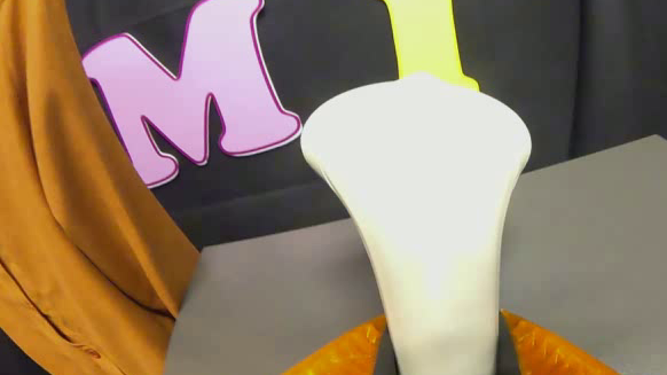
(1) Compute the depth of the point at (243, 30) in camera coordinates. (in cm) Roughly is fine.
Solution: 58 centimetres.
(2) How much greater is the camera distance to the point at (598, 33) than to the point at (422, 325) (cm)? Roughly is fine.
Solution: 41 centimetres.
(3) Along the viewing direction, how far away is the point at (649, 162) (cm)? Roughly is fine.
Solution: 27 centimetres.
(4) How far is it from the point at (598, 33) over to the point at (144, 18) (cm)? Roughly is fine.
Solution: 85 centimetres.
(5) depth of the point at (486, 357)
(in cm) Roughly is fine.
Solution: 11 centimetres.
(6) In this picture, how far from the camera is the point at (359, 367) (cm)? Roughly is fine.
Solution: 11 centimetres.
